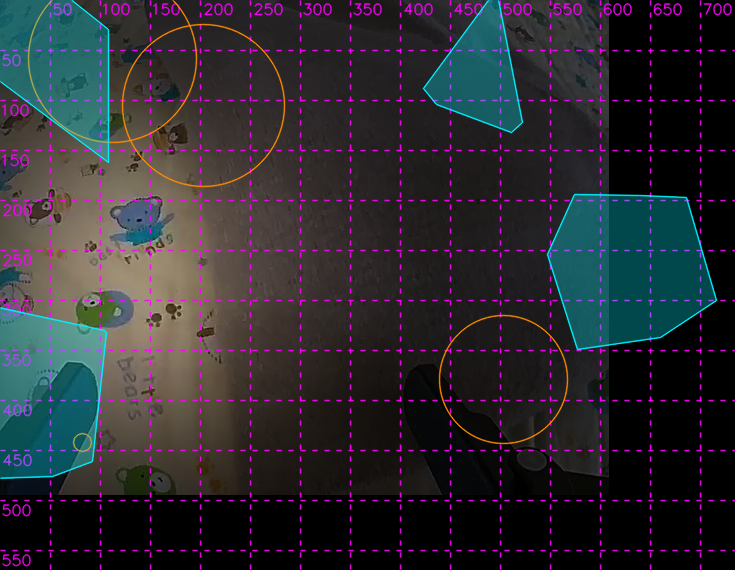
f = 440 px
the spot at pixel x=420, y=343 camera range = 13.8 cm.
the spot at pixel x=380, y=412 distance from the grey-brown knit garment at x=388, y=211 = 6.7 cm.
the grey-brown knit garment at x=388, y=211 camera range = 15.3 cm.
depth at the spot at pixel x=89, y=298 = 19.2 cm.
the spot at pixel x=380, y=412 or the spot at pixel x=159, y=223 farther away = The spot at pixel x=159, y=223.
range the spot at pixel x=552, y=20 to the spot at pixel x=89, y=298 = 45.6 cm.
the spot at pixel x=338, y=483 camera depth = 12.6 cm.
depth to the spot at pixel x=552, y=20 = 34.7 cm.
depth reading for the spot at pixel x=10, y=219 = 21.9 cm.
